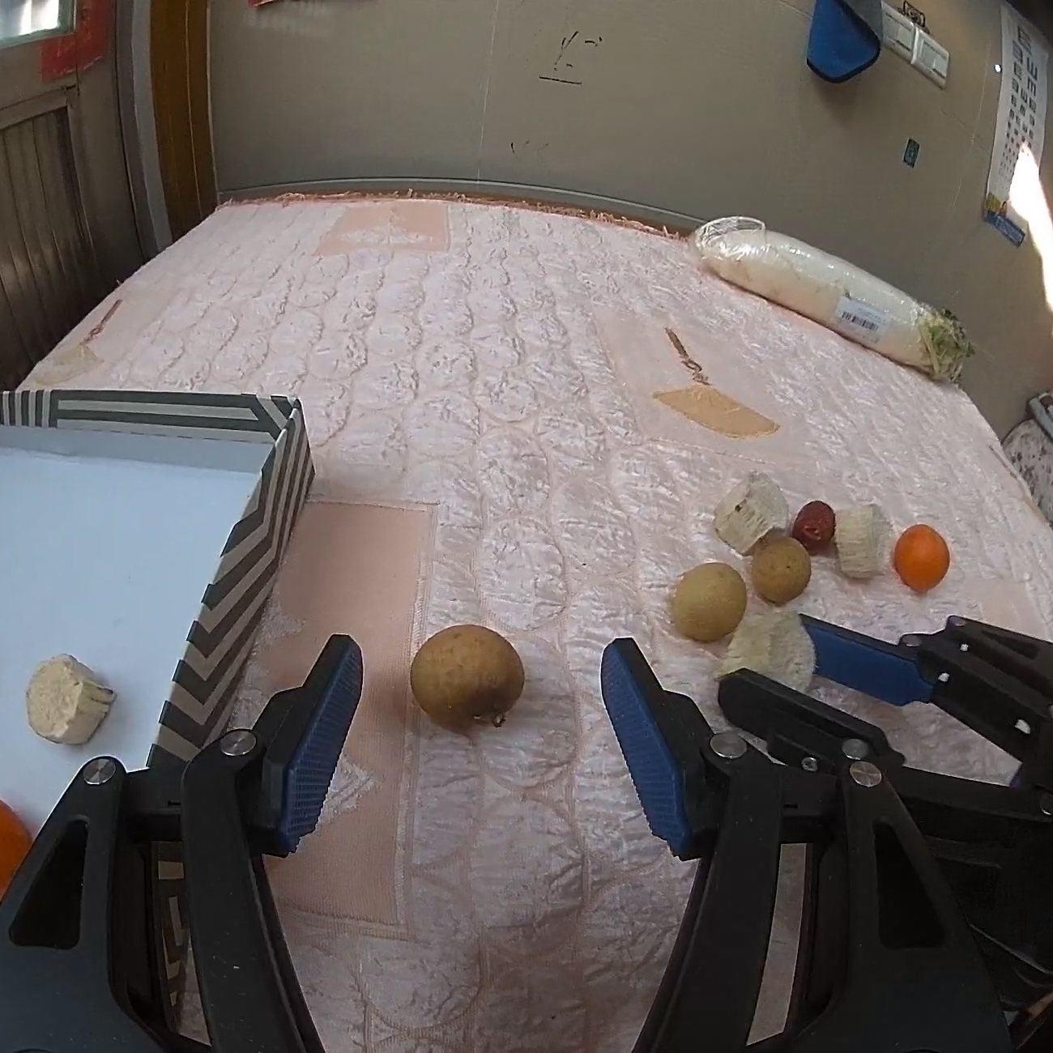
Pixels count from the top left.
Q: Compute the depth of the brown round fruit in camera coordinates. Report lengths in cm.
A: Its depth is about 11.4 cm.
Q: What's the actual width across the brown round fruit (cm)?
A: It's about 2.7 cm across.
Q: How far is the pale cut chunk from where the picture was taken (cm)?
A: Looks like 9.6 cm.
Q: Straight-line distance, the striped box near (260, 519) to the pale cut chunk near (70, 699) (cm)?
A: Best guess: 7.8 cm.
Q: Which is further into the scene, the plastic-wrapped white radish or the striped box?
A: The plastic-wrapped white radish, by depth.
